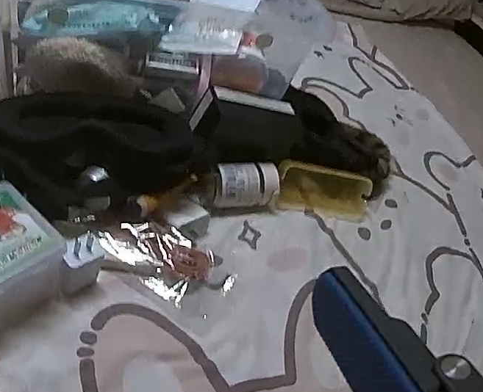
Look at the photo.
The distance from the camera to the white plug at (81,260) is 34 cm.
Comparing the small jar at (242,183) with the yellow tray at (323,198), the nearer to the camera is the small jar.
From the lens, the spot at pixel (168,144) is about 40 cm away.
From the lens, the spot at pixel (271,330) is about 40 cm away.
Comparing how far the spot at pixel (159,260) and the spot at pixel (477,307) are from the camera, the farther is the spot at pixel (477,307).
